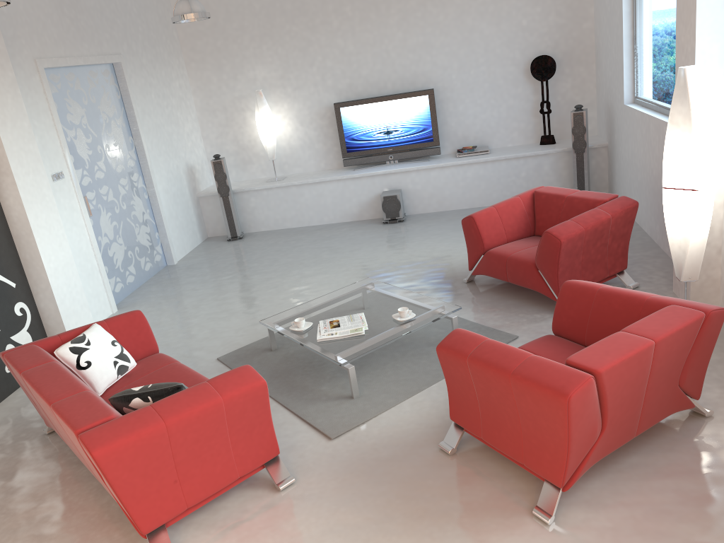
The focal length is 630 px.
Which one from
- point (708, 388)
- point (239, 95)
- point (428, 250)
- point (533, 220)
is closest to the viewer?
point (708, 388)

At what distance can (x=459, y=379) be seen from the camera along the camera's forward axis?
3.31 meters

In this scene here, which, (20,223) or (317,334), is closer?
(317,334)

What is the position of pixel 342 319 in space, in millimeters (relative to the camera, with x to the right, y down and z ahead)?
(-145, 355, 4660)

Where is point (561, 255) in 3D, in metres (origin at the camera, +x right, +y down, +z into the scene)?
(1.50, -0.12, 4.73)

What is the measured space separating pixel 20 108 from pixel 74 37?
1.55 meters

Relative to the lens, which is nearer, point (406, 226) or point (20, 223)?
point (20, 223)

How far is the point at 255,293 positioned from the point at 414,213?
2.89 meters

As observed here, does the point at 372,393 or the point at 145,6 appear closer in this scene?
the point at 372,393

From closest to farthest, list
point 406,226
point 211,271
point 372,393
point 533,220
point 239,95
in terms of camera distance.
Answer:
1. point 372,393
2. point 533,220
3. point 211,271
4. point 406,226
5. point 239,95

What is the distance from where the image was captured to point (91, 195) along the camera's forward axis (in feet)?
21.5

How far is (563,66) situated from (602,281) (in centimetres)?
414

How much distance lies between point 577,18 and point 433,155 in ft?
8.09

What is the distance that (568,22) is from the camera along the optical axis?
796 centimetres

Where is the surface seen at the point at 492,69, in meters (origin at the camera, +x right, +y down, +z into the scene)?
(1.72, -2.67, 8.28)

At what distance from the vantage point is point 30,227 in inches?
205

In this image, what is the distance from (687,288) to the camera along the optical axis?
4.22 meters

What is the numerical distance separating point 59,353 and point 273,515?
5.79ft

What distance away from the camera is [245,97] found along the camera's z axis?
29.1 ft

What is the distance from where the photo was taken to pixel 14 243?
5.27 metres

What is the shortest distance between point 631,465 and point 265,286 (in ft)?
14.0

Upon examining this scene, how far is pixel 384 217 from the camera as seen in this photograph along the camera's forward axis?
8237 mm

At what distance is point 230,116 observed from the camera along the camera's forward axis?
901 centimetres
